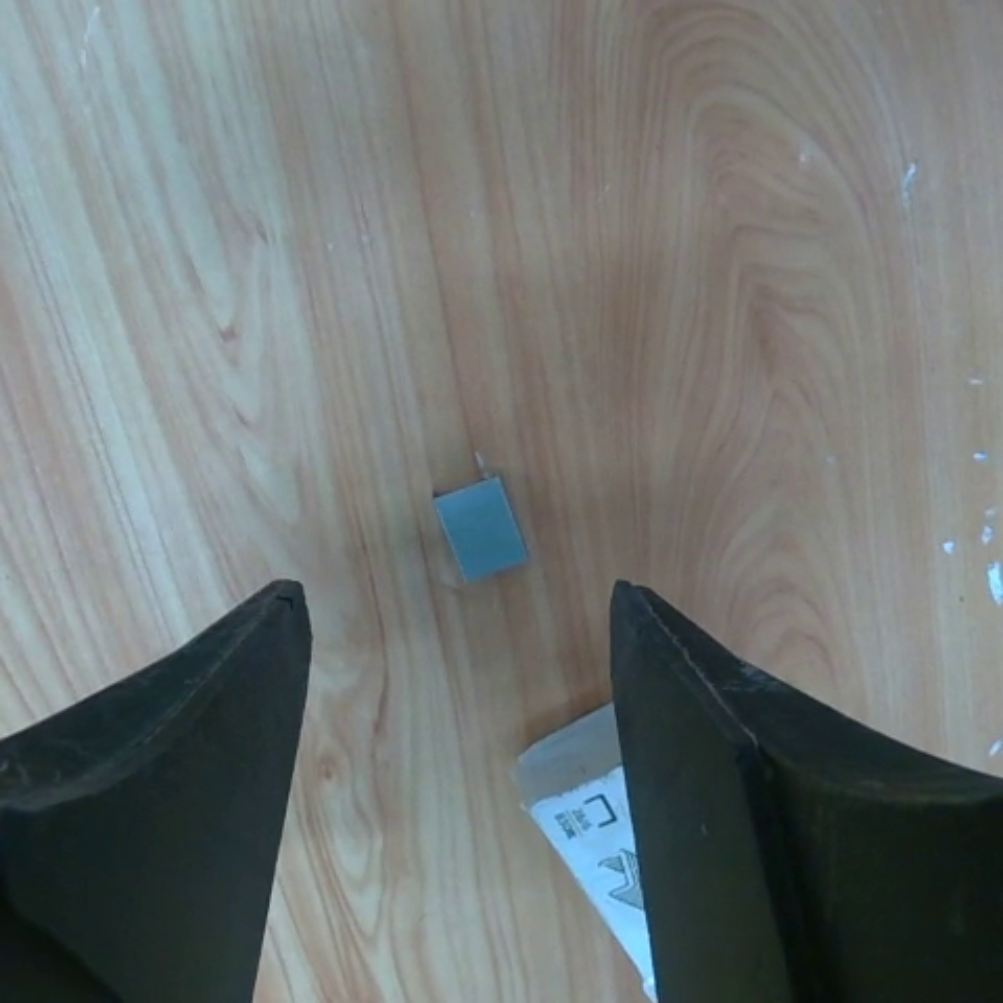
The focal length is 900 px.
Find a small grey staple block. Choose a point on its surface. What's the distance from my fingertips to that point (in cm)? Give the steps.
Where the fingertips would meet: at (423, 605), depth ≈ 14.9 cm
Small grey staple block: at (477, 517), depth ≈ 16.0 cm
Ahead = object depth - fingertip depth = 16.0 - 14.9 = 1.1 cm
Right of the fingertips ≈ 0.9 cm
Down from the fingertips ≈ -1.4 cm
Straight-line distance = sqrt(ahead^2 + right^2 + down^2) = sqrt(1.1^2 + 0.9^2 + (-1.4)^2) = 2.0 cm
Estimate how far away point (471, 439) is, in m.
0.161
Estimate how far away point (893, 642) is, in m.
0.177
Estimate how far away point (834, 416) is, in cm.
16.2
